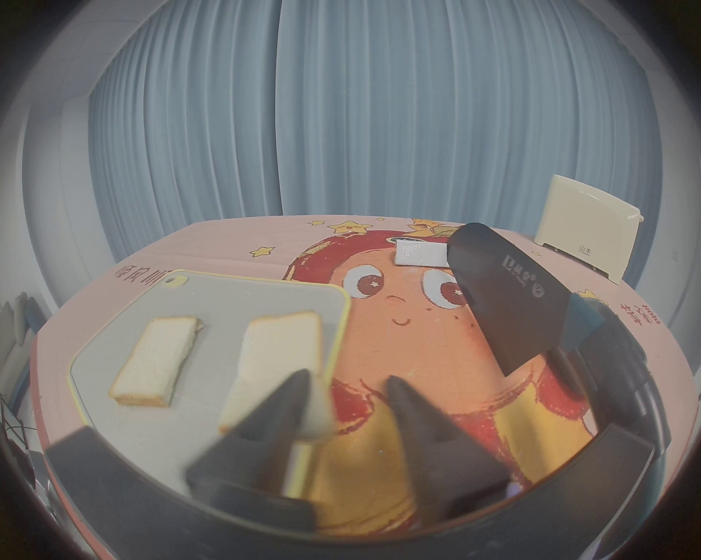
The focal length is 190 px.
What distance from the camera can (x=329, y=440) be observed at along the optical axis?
0.066m

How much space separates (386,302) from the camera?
0.158 meters

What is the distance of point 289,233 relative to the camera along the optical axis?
0.326 metres

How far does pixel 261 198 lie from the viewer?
36.22 inches

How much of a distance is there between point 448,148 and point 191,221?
1641mm

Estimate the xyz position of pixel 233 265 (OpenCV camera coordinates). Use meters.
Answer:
(-0.149, -0.019, 0.222)

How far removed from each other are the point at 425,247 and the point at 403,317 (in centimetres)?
10.1

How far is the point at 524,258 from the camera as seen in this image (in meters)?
0.092

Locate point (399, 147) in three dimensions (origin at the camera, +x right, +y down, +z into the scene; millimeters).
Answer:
(218, -586, 718)

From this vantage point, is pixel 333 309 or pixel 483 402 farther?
pixel 333 309

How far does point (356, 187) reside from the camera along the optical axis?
85.4 centimetres

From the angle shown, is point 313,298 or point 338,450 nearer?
point 338,450

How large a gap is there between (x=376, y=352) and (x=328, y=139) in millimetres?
940

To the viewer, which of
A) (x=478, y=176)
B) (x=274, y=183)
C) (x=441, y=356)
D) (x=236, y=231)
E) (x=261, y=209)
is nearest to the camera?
(x=441, y=356)

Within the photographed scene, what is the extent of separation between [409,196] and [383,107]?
0.420 metres

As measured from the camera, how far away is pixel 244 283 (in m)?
0.183

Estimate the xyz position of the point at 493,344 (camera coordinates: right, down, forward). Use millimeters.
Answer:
(98, 44, 107)

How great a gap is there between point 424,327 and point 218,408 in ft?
0.461

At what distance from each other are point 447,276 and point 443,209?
31.19 inches

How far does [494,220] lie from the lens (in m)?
0.820

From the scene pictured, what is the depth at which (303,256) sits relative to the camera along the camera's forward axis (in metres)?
0.240

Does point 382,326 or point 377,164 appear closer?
point 382,326

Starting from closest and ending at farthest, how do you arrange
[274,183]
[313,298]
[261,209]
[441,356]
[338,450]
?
1. [338,450]
2. [441,356]
3. [313,298]
4. [274,183]
5. [261,209]
